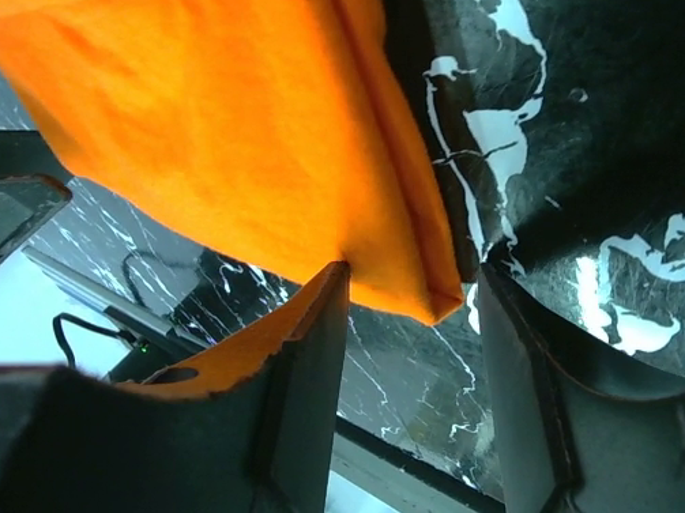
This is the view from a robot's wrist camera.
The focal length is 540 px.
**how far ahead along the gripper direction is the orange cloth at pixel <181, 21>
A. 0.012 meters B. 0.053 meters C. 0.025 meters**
C.

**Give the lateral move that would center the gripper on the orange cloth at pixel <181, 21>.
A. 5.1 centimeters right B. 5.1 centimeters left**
B.

